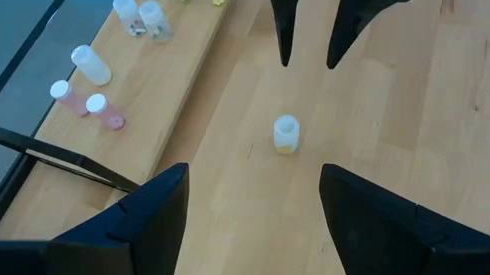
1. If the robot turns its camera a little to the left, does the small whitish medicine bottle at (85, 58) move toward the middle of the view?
Yes.
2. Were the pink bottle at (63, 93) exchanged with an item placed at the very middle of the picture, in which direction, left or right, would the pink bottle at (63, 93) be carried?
Right.
